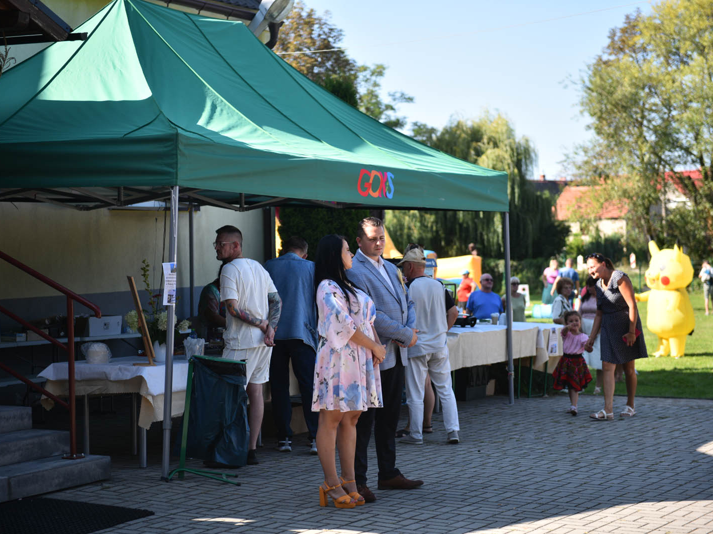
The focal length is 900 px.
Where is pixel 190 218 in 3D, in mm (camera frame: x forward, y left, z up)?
(10321, 1910, 556)

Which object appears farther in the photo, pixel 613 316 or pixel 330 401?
pixel 613 316

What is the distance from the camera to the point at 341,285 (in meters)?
5.60

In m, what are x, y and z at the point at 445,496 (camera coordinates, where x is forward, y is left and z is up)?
(6.17, -0.61, -1.57)

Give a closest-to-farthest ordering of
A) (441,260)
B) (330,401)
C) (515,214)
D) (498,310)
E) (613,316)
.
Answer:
1. (330,401)
2. (613,316)
3. (498,310)
4. (441,260)
5. (515,214)

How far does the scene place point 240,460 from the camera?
6853mm

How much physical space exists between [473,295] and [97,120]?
248 inches

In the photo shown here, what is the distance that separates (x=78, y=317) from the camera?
958 centimetres

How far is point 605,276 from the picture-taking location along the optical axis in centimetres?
941

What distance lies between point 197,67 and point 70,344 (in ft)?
10.5

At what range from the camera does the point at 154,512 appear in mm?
5737

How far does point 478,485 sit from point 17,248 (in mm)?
5865

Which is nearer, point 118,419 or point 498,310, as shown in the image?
point 118,419

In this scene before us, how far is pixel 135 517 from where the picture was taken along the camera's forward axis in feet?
18.4

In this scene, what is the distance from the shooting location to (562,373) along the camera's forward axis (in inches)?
392

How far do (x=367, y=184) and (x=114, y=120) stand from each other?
2.28 meters

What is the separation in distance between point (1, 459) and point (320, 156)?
345 cm

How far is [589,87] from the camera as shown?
36946 millimetres

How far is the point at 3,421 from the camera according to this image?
6695mm

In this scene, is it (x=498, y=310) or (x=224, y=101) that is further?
(x=498, y=310)

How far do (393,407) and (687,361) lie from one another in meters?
10.3

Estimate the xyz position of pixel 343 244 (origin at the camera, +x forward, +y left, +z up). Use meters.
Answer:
(5.65, 0.08, 0.14)

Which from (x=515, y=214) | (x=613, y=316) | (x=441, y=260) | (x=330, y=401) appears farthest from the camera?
(x=515, y=214)
